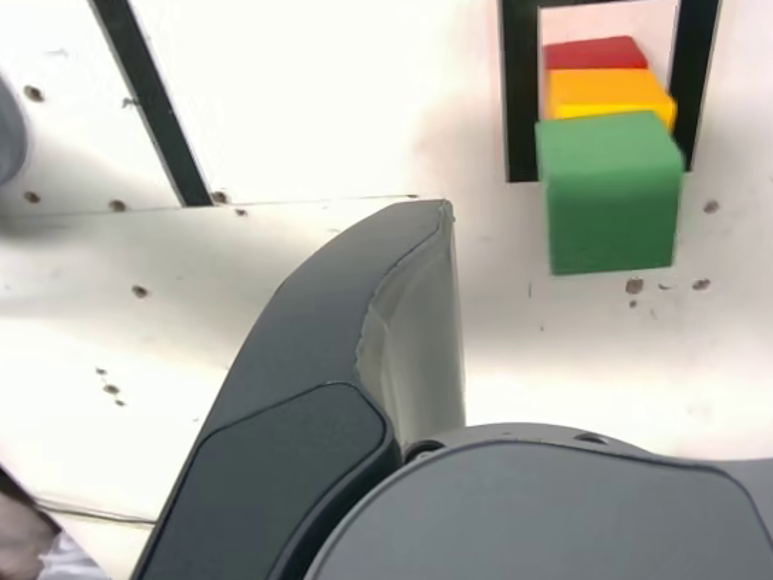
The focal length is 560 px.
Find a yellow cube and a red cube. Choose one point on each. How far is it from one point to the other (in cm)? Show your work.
Yellow cube: pixel (607, 93), depth ≈ 20.3 cm
Red cube: pixel (596, 53), depth ≈ 23.9 cm
Difference across the image ≈ 2.8 cm
Depth difference = 23.9 − 20.3 = 3.6 cm
Distance = √(difference across the image² + depth difference²) = √(2.8² + 3.6²) = 4.6 cm
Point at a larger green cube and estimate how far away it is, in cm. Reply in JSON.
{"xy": [610, 188], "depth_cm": 16.7}
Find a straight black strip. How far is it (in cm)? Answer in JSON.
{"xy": [131, 53], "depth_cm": 27.0}
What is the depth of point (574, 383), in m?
0.392
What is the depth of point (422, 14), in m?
0.253
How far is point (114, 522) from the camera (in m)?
0.556
